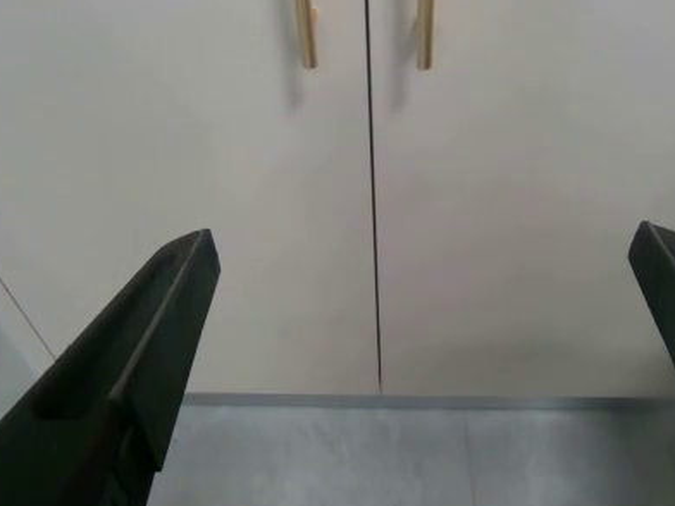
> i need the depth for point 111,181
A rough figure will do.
I'd estimate 45 cm.
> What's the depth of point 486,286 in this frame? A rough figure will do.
Maybe 50 cm.
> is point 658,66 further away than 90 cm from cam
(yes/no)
no
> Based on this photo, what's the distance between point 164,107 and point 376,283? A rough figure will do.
~22 cm
